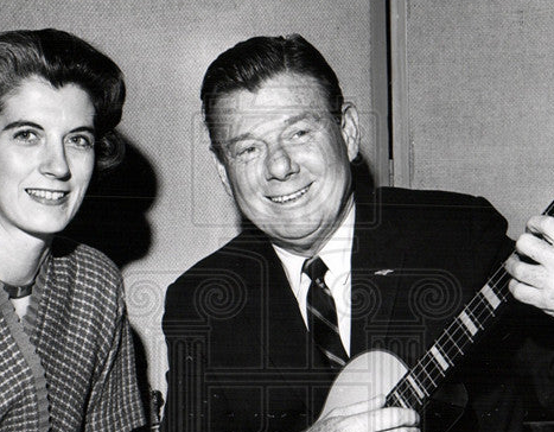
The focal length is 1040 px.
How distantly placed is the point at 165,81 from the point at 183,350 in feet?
1.55

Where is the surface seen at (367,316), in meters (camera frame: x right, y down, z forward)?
(0.16, 0.18, 1.83)

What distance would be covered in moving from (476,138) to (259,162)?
384 millimetres

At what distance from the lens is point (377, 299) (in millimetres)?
1831

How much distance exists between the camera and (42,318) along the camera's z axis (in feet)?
5.85

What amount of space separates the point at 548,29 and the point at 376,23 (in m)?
0.30

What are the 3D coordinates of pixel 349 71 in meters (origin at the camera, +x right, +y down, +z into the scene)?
(0.13, -0.25, 1.84)

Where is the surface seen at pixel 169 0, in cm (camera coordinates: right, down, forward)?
(-18, -36, 181)

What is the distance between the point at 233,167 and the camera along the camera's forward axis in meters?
1.83

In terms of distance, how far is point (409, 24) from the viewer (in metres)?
1.84

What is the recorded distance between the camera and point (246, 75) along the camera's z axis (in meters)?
1.82

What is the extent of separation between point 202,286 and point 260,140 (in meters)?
0.28

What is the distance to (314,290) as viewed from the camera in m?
1.84

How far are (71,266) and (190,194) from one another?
0.24 meters

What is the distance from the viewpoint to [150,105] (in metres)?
1.83

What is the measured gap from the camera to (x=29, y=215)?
1.79 metres

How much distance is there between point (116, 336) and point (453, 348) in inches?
23.5

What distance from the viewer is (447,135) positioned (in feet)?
6.03
